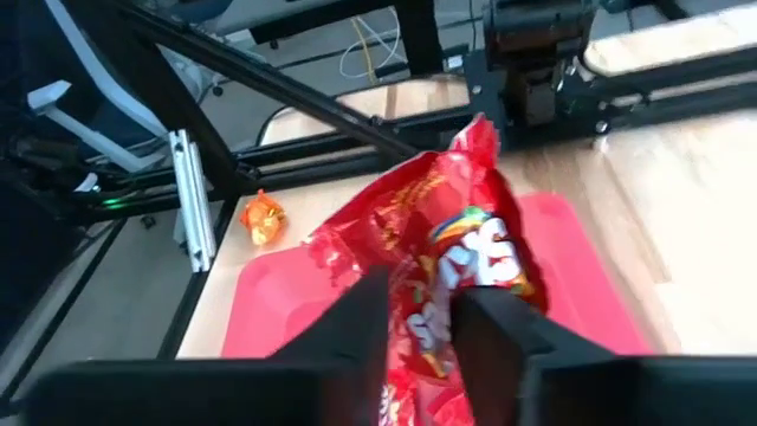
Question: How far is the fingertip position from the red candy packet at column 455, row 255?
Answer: Approximately 1.7 cm

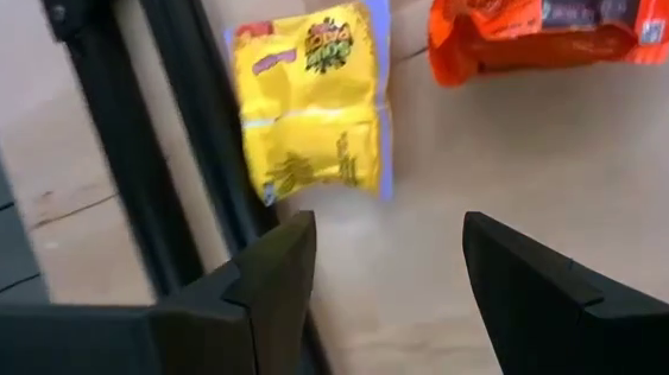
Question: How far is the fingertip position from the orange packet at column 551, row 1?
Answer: Approximately 8.7 cm

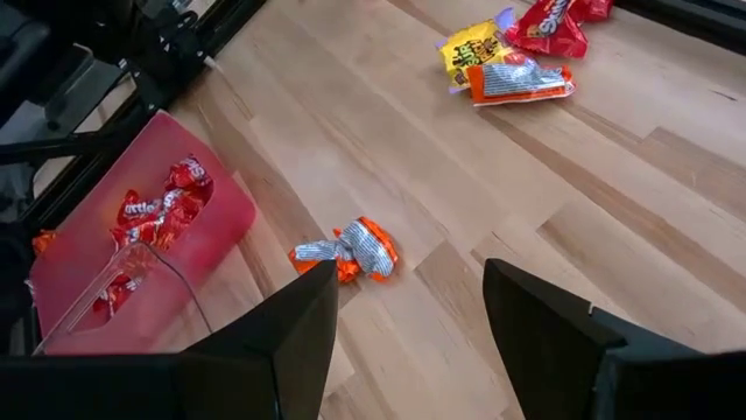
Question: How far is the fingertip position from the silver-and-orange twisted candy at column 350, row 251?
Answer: Approximately 22.1 cm

